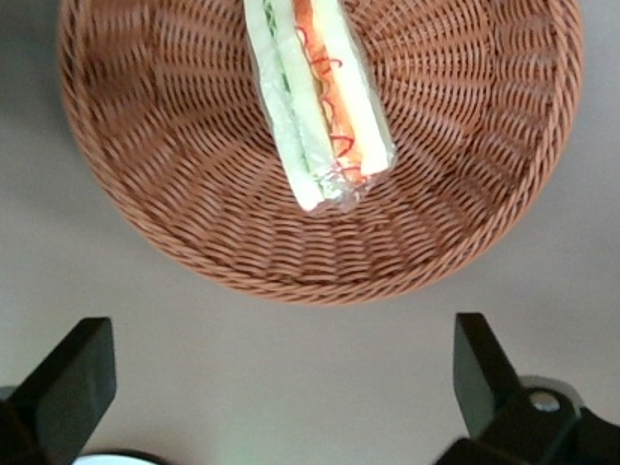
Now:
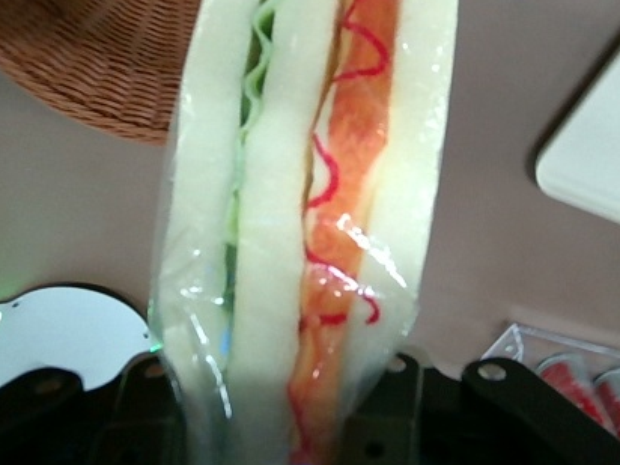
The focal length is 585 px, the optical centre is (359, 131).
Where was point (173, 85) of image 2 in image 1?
[287, 231]
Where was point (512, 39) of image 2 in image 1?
out of view
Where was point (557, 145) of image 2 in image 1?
out of view
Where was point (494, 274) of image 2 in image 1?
hidden
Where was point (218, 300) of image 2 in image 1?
moved
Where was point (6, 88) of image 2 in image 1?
[104, 225]
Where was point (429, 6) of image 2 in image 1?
moved
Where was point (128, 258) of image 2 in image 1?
[193, 424]
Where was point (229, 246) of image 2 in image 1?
moved
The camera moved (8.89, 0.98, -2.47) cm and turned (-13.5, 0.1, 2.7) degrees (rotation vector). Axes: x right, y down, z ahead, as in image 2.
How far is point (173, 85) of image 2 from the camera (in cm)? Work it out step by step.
Same point in image 1: (287, 231)
Lens distortion: small
Corrected for the turn = (287, 231) rotated by (13.5, -0.1, -2.7) degrees = (288, 95)
Parallax in x = 288 − 173 = 115 px
Pixels from centre = 288 − 359 = -71 px
Depth = (focal length × move right − pixels from centre × move ahead) ÷ parallax = (585 × 8.89 − (-71) × (-2.47)) ÷ 115 = (5200.65 − 175.37) ÷ 115 = 5025.28 ÷ 115 = 43.7 cm
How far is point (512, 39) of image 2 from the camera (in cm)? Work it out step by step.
Same point in image 1: out of view, so can't triangulate
Depth by eye ≈ 44.5 cm
